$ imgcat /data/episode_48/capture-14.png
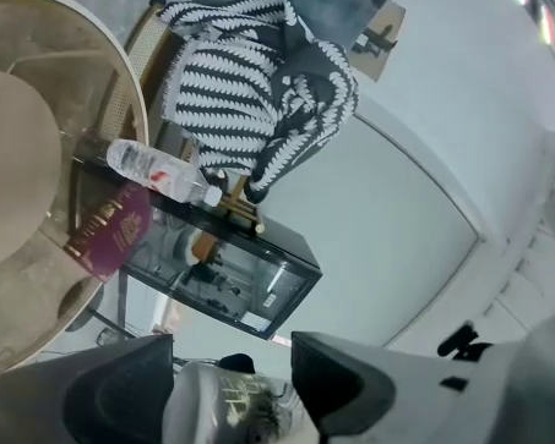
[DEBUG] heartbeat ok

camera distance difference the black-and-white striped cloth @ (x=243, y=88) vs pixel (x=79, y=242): 306 millimetres
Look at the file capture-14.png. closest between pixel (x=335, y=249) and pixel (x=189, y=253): pixel (x=189, y=253)
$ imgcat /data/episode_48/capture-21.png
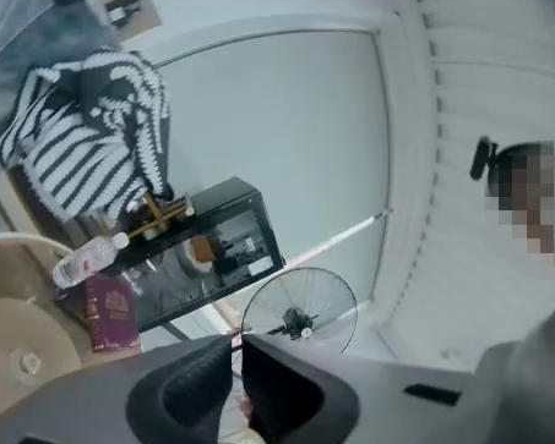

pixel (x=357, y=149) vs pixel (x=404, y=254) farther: pixel (x=404, y=254)
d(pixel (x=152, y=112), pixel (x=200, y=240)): 477 millimetres
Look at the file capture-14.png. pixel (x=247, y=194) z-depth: 671 millimetres
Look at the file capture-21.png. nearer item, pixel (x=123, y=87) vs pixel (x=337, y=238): pixel (x=123, y=87)
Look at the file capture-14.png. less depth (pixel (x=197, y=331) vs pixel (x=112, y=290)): pixel (x=112, y=290)
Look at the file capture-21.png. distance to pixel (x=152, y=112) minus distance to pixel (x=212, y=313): -1091 millimetres
